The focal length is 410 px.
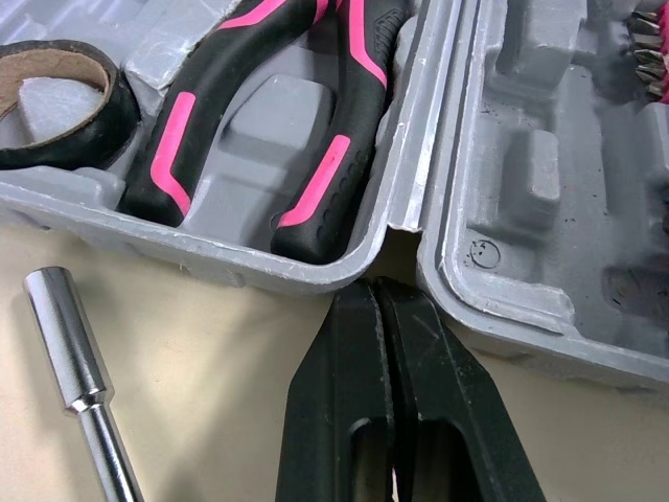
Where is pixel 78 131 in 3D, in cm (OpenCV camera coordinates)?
(-5.9, -2.8, 9.2)

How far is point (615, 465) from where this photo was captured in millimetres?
87

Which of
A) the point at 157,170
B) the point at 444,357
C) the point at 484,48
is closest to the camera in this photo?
the point at 444,357

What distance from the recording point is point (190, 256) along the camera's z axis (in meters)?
0.081

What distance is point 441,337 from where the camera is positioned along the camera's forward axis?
0.234 feet

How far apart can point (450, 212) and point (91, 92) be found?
9.7 cm

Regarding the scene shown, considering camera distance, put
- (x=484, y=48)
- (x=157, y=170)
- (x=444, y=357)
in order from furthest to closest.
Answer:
1. (x=484, y=48)
2. (x=157, y=170)
3. (x=444, y=357)

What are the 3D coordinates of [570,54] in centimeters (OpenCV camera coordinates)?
(6.9, -5.9, 11.9)

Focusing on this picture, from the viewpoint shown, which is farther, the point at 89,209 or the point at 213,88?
the point at 213,88

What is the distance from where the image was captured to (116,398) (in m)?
0.086

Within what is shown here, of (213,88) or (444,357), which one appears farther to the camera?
(213,88)

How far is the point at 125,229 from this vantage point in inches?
3.13

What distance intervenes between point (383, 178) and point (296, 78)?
0.049 m

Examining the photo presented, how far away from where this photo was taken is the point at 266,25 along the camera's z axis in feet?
0.364

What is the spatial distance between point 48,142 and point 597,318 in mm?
133

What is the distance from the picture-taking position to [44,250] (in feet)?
0.321

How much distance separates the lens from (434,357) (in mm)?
66

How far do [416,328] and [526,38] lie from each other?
0.101 metres

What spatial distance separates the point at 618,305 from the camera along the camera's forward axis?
0.324ft

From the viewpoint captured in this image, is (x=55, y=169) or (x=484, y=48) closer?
(x=55, y=169)

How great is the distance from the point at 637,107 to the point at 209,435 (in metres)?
0.148

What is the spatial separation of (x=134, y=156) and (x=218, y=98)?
2.6 centimetres

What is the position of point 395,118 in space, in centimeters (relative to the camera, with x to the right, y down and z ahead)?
(1.4, -3.3, 9.9)
